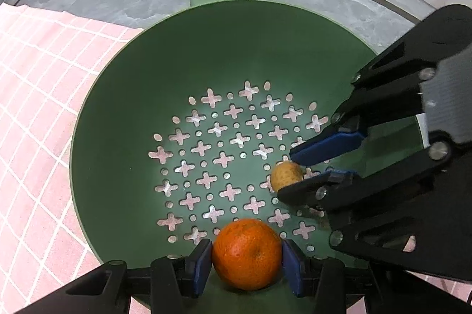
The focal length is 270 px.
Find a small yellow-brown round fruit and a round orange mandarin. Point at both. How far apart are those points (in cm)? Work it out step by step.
Small yellow-brown round fruit: at (284, 175), depth ≈ 16.3 cm
Round orange mandarin: at (246, 254), depth ≈ 12.4 cm
Gap in the image plane ≈ 4.5 cm
Depth gap = 16.3 − 12.4 = 3.9 cm
Distance = √(gap in the image plane² + depth gap²) = √(4.5² + 3.9²) = 6.0 cm
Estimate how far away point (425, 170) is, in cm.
6.9
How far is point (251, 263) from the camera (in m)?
0.12
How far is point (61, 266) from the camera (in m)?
0.17
